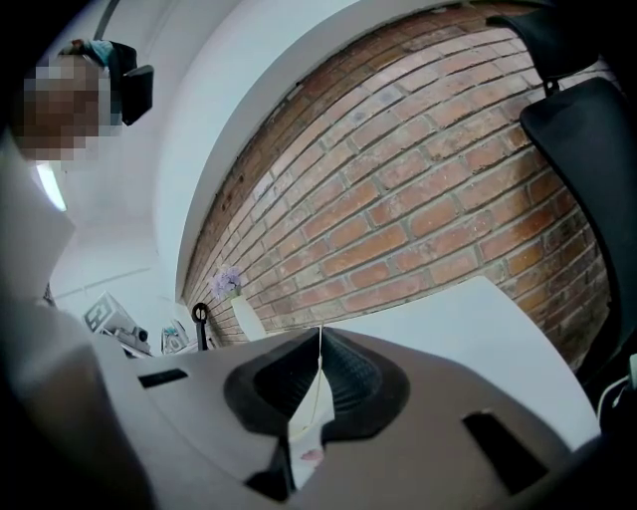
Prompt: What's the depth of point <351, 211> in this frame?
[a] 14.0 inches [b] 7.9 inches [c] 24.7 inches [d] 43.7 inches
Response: a

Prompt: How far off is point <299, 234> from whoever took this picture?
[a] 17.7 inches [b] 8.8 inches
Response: a

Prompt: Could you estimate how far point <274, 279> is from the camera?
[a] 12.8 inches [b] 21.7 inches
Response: b

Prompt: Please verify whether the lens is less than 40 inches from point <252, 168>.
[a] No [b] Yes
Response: b

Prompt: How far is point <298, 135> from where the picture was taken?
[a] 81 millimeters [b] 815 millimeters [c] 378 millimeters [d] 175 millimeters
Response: c

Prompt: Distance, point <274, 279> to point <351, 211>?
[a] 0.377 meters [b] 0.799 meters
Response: a

